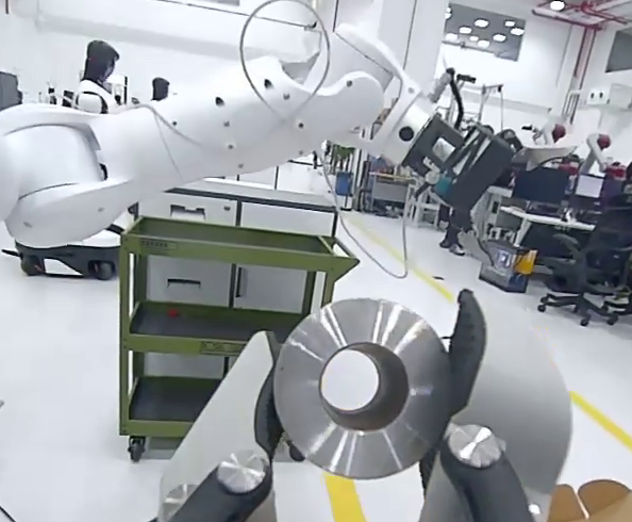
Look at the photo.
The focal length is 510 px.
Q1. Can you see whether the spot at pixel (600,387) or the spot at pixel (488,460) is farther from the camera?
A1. The spot at pixel (600,387).

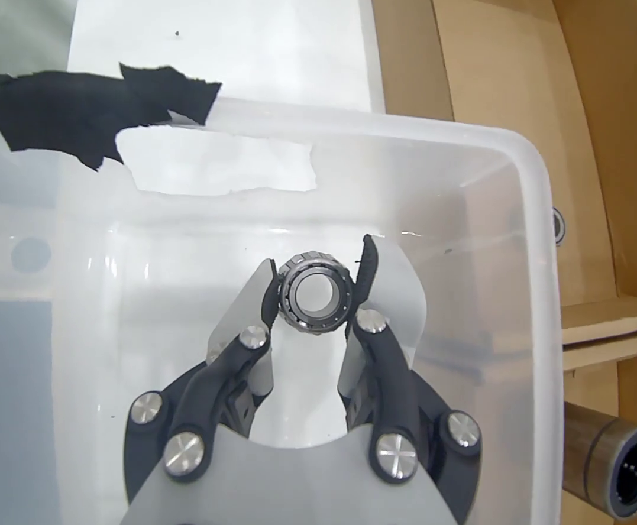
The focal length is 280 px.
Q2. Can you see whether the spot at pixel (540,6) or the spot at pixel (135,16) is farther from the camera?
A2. The spot at pixel (540,6).

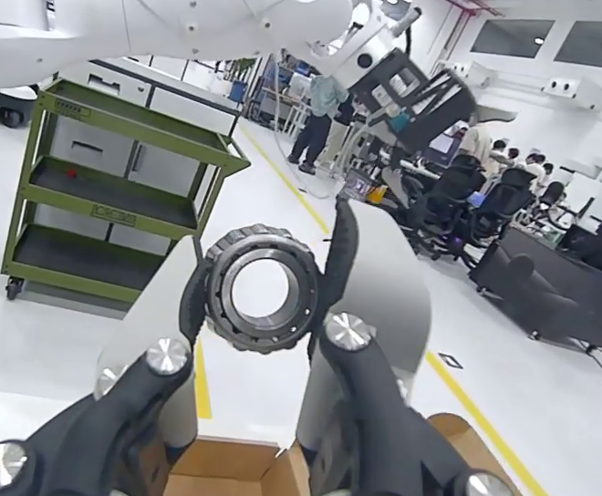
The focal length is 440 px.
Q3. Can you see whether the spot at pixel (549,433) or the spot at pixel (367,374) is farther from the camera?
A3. The spot at pixel (549,433).

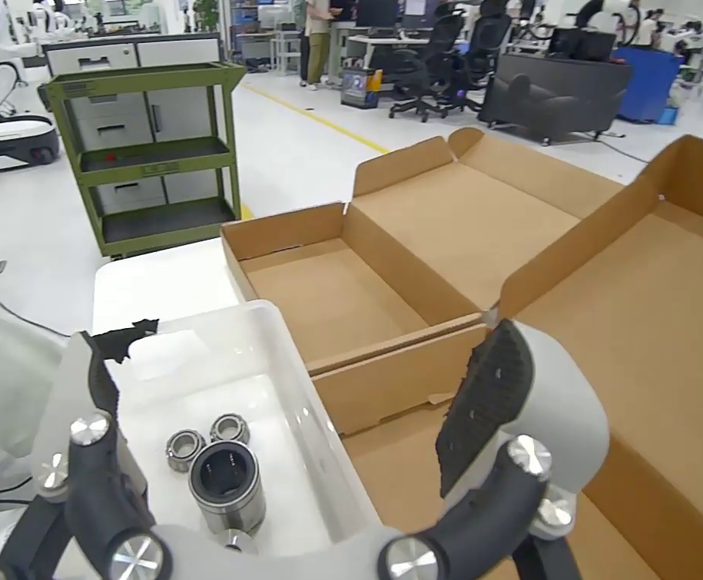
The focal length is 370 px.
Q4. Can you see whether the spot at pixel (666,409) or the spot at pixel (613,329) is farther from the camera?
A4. The spot at pixel (613,329).

